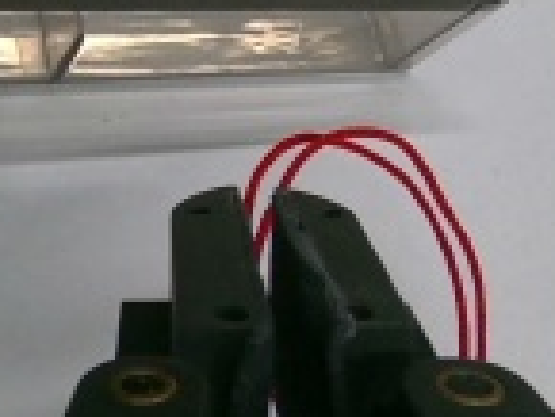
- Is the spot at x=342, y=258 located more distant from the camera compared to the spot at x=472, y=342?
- no
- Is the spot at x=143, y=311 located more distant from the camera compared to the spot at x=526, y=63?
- no
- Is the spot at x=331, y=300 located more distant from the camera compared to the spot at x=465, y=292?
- no
